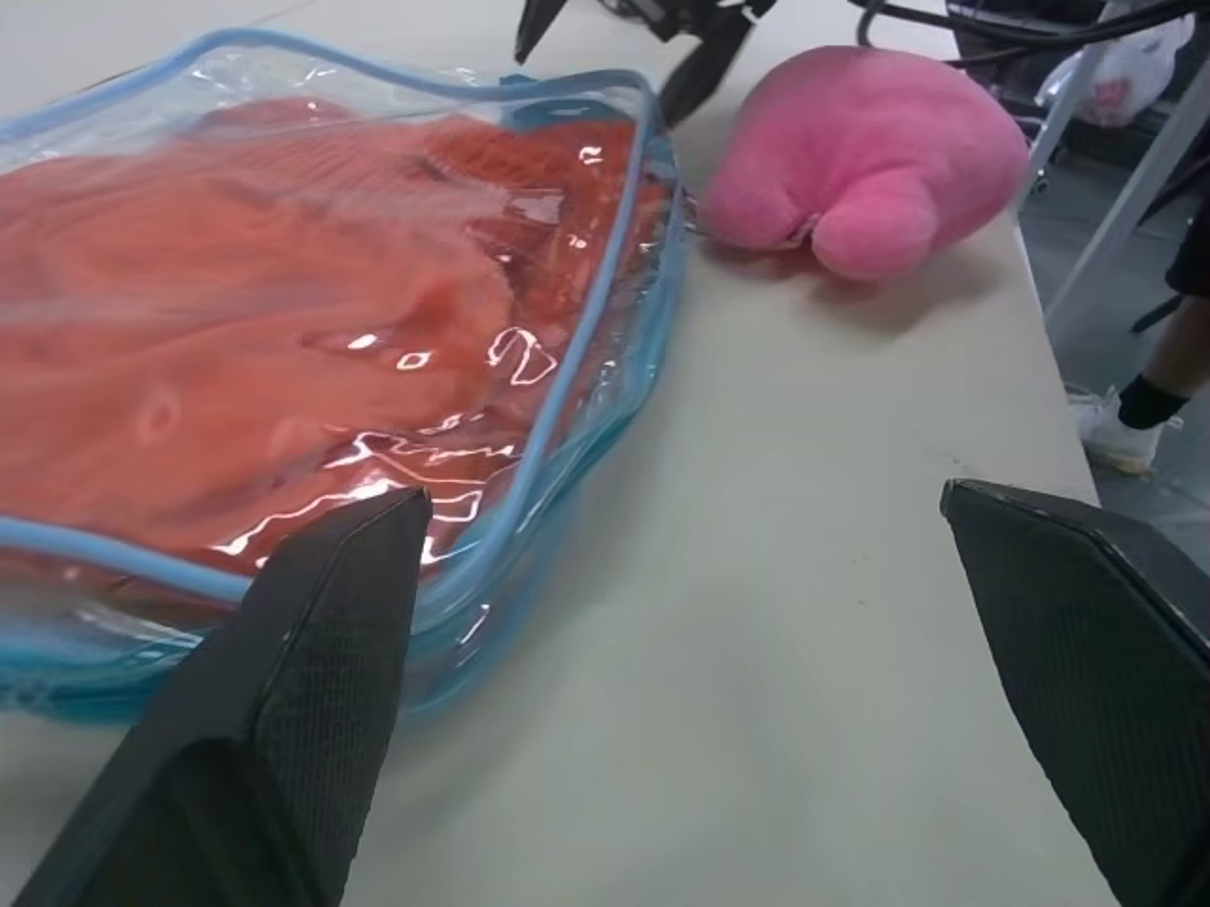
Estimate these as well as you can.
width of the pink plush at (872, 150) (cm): 9.9
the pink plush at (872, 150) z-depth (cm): 24.4
